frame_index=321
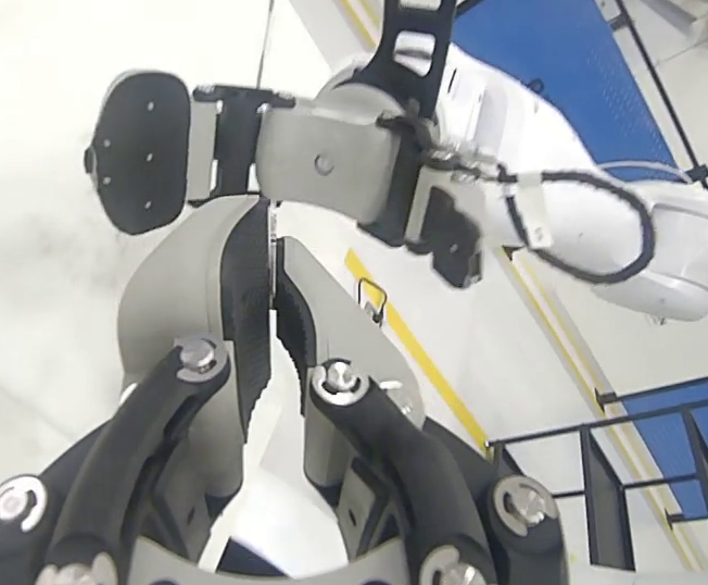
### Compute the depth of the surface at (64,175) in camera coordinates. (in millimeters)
From the look of it, the surface at (64,175) is 286 mm from the camera.

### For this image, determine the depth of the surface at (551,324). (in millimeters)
The depth of the surface at (551,324) is 4326 mm.

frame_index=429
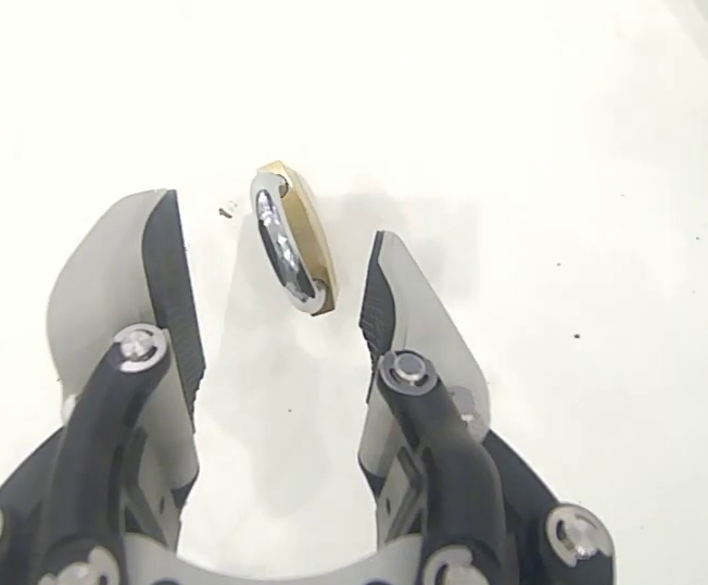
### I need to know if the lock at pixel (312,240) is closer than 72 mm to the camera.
No.

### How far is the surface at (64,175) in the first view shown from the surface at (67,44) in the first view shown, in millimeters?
The direct distance between the surface at (64,175) in the first view shown and the surface at (67,44) in the first view shown works out to 105 mm.

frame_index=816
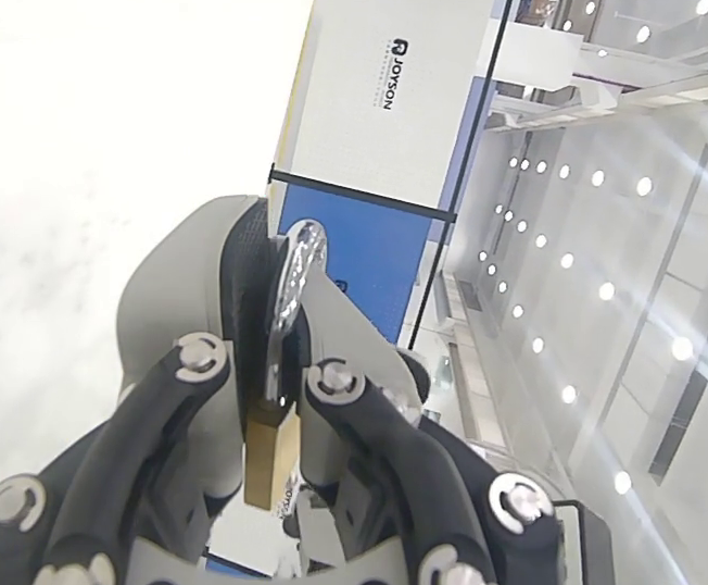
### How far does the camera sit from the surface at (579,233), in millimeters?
The depth at the surface at (579,233) is 10672 mm.

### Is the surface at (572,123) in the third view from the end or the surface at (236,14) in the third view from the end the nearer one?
Between the surface at (236,14) in the third view from the end and the surface at (572,123) in the third view from the end, the nearer to the camera turns out to be the surface at (236,14) in the third view from the end.

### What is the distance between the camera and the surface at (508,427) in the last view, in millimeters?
From the lens, the surface at (508,427) in the last view is about 10847 mm away.

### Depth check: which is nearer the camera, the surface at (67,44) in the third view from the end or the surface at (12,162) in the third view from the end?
When the surface at (67,44) in the third view from the end and the surface at (12,162) in the third view from the end are compared by distance to the camera, the closer is the surface at (12,162) in the third view from the end.

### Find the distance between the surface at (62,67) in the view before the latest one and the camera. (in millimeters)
The depth of the surface at (62,67) in the view before the latest one is 169 mm.

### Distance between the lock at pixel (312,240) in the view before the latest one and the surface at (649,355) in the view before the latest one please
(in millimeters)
Straight-line distance, the lock at pixel (312,240) in the view before the latest one to the surface at (649,355) in the view before the latest one: 121 mm.

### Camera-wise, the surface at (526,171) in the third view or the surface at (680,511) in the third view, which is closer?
When the surface at (526,171) in the third view and the surface at (680,511) in the third view are compared by distance to the camera, the closer is the surface at (680,511) in the third view.

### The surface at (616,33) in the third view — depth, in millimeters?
The surface at (616,33) in the third view lies at roughly 9988 mm from the camera.

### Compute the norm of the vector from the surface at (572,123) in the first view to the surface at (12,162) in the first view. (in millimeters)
The straight-line distance between the surface at (572,123) in the first view and the surface at (12,162) in the first view is 3237 mm.

